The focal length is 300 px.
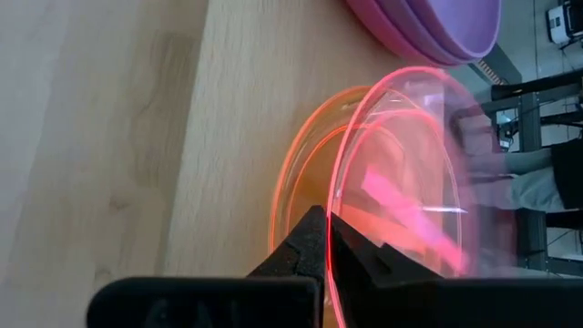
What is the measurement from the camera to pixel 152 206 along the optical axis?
23.1 cm

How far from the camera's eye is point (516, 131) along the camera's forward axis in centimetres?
244.4

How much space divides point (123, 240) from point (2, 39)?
150 mm

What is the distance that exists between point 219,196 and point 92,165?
0.327 feet

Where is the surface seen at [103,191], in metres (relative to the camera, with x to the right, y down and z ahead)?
(-0.138, 0.019, 0.212)

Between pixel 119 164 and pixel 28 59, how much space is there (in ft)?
0.281

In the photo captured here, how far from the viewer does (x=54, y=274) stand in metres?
0.191

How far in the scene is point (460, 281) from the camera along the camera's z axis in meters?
0.036

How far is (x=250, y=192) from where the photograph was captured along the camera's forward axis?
28.4 centimetres

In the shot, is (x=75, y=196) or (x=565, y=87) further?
(x=565, y=87)

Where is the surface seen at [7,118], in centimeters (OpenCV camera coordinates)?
(-18.0, -2.9, 18.4)

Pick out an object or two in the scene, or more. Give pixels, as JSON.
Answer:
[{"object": "orange plate", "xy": [305, 173]}, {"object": "pink plate", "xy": [414, 173]}]

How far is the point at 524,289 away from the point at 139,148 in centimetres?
24.5

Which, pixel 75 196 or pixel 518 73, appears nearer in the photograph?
pixel 75 196

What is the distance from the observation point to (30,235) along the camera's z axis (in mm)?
186

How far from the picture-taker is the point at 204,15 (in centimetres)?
26.9

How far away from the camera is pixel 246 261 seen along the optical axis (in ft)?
0.905

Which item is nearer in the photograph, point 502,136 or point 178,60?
point 178,60
